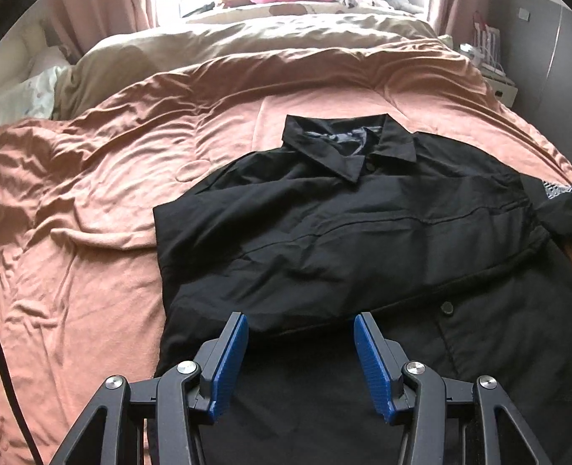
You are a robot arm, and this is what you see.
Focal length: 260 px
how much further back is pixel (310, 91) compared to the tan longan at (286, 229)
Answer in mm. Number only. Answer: Tan longan not found
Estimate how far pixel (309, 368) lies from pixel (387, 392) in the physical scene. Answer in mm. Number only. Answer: 116
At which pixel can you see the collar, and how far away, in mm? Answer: (347, 144), 342mm
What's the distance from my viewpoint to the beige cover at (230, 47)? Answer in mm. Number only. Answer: 631
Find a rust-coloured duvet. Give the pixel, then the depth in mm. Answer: (87, 220), 312mm
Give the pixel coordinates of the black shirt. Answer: (338, 228)
